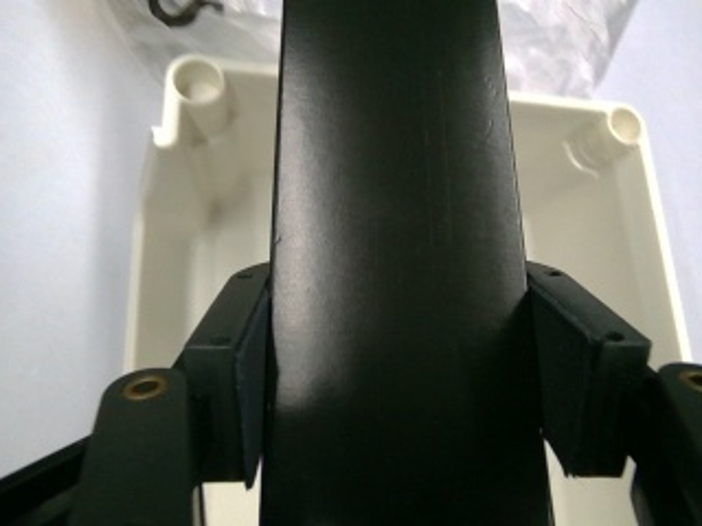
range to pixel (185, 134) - 16.3 cm.
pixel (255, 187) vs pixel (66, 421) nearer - Pixel (66, 421).
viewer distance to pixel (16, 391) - 20.0 cm.
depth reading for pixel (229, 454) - 7.2 cm.
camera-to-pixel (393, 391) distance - 8.2 cm.
